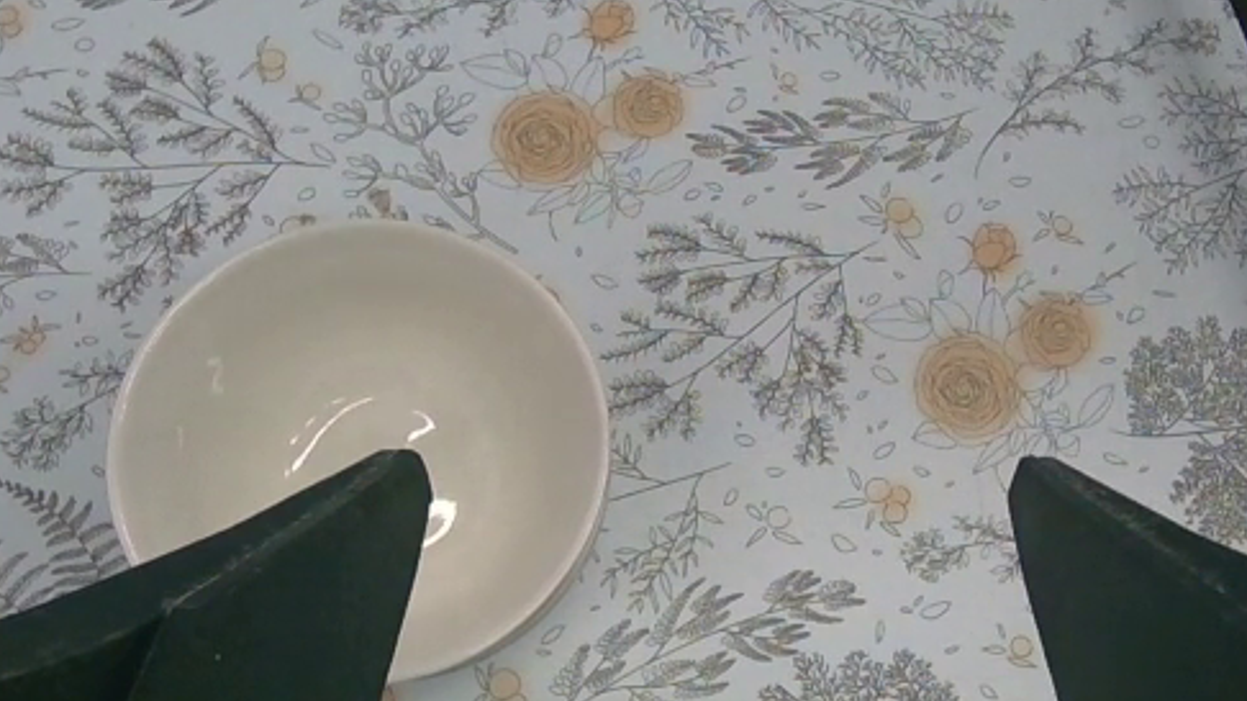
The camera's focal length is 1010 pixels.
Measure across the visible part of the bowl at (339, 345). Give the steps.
Real size ≈ 11.7 cm
Edges: (151, 333), (593, 532)
Size in the image = √((593 − 151)² + (532 − 333)²) = 485 px
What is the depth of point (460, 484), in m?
0.283
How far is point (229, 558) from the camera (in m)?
0.102
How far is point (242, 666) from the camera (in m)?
0.096
